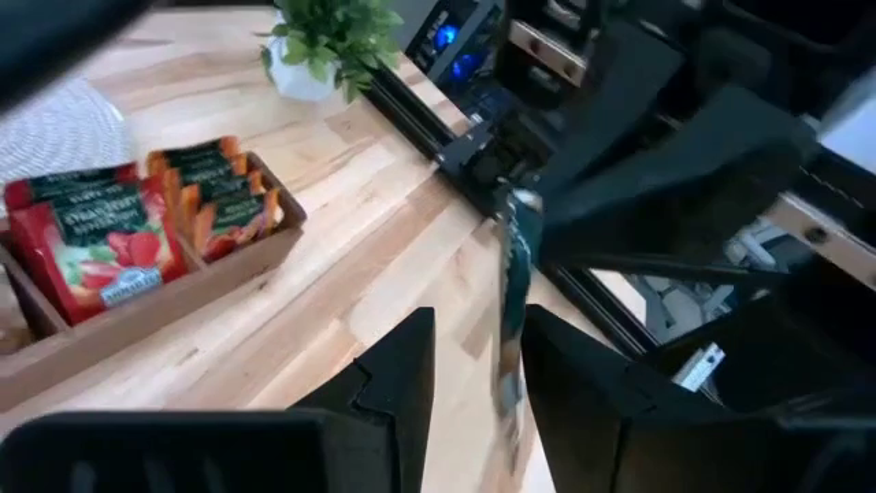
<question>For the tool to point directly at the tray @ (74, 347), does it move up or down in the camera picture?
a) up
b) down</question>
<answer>b</answer>
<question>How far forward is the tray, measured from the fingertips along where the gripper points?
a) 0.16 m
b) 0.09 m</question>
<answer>b</answer>
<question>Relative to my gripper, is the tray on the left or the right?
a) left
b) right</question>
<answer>a</answer>
